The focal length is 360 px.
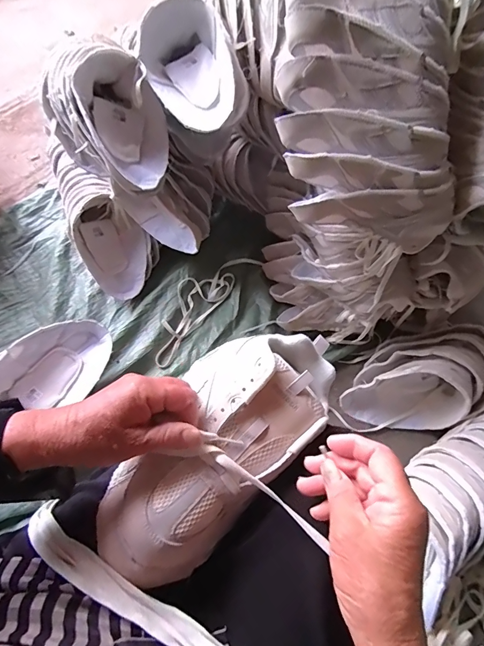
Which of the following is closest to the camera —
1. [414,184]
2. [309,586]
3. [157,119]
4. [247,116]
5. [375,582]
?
[375,582]

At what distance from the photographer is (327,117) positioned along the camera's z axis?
0.472m

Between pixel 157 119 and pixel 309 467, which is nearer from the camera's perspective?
pixel 309 467

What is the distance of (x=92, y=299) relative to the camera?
85.9cm

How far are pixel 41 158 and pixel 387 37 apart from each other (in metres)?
0.986

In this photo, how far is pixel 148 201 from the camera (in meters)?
0.804

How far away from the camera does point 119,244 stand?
34.18 inches

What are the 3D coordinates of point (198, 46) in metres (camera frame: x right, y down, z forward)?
(-0.076, -0.480, 0.660)

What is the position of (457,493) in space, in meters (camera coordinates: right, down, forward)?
(0.329, 0.260, 0.539)

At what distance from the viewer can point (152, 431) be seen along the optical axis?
289 mm

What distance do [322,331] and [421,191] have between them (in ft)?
1.228

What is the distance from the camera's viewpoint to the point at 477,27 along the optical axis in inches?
19.00

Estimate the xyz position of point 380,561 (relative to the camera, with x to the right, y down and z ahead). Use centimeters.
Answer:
(8.2, 14.2, 20.9)

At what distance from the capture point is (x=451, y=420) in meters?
0.700

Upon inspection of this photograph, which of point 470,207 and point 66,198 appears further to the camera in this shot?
point 66,198

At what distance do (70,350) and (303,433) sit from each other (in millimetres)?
562

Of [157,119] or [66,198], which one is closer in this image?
[157,119]

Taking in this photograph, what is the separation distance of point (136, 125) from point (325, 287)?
0.441 meters

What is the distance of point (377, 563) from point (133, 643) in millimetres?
191

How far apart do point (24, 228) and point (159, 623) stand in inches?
37.48

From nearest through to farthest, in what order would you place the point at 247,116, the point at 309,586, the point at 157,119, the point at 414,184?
the point at 309,586
the point at 414,184
the point at 157,119
the point at 247,116

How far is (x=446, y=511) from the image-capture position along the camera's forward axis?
0.520m

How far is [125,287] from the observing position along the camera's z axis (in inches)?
33.65
